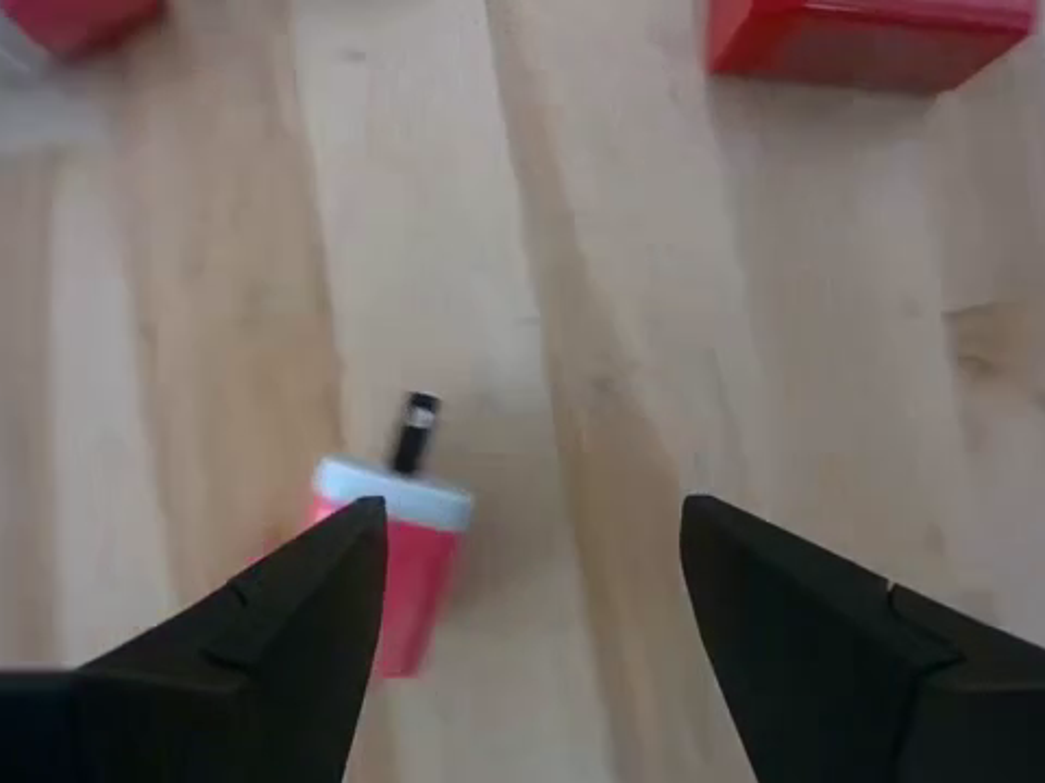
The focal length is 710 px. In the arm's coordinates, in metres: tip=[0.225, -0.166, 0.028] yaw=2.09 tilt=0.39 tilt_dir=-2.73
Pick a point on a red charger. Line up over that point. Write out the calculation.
Red charger: pixel (406, 562)
Where the gripper would land: (516, 495)
Error right in the image ~ -0.021 m
Error up in the image ~ -0.009 m
Image right, in the arm's axes = (cos(yaw), sin(yaw)) = (cos(2.09), sin(2.09)) = (-0.496, 0.868)
Image up, in the arm's axes = (-sin(yaw), cos(yaw)) = (-0.868, -0.496)
Move = error right * image right + error up * image up = -0.021 * (-0.496, 0.868) + (-0.009) * (-0.868, -0.496) = (0.018, -0.014) m
Goal = tip + move = (0.225, -0.166) + (0.018, -0.014) = (0.243, -0.180) m
Length of the move = sqrt(0.018**2 + (-0.014)**2) = 0.023 m
Lined up to begin with (within 0.02 m)? 0.023 >= 0.02, so no
